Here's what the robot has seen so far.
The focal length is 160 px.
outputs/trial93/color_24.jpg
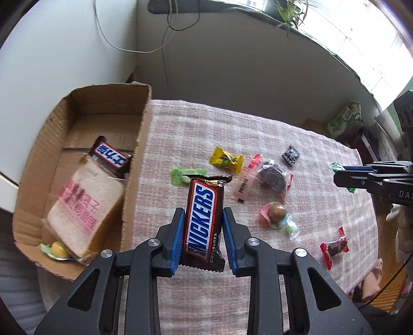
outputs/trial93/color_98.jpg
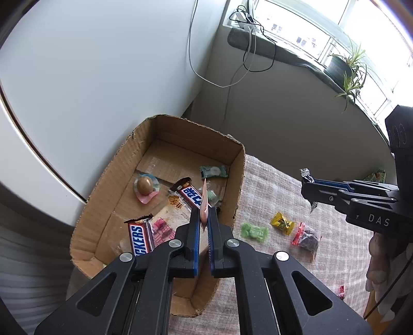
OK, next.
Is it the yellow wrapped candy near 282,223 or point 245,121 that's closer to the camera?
The yellow wrapped candy near 282,223 is nearer.
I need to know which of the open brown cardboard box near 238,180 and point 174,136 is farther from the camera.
Point 174,136 is more distant.
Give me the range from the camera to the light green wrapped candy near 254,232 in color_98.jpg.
24.0 centimeters from the camera.
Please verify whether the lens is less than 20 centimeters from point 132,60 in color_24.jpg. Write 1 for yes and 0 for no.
0
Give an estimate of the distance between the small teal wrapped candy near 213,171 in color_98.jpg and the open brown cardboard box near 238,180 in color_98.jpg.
It comes to 6.2 centimeters.
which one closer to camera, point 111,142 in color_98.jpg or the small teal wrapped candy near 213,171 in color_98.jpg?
Point 111,142 in color_98.jpg is in front.
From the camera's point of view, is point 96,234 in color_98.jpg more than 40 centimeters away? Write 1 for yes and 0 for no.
0
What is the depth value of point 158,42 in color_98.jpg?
Close to 17.9 centimeters.
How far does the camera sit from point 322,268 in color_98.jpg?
That's 22.4 centimeters.
